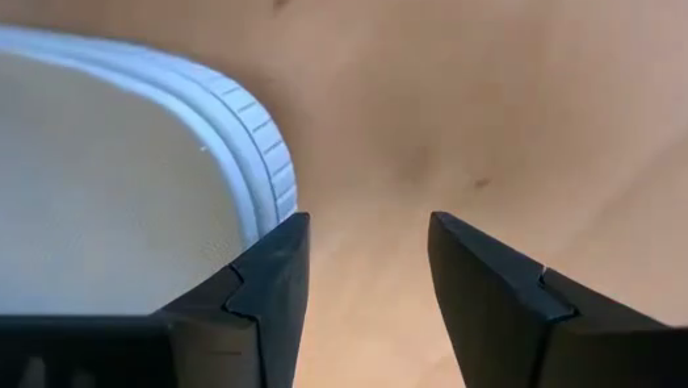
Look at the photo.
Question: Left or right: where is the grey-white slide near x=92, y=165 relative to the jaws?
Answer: left

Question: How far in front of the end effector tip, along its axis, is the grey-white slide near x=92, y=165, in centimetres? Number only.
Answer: 2.6

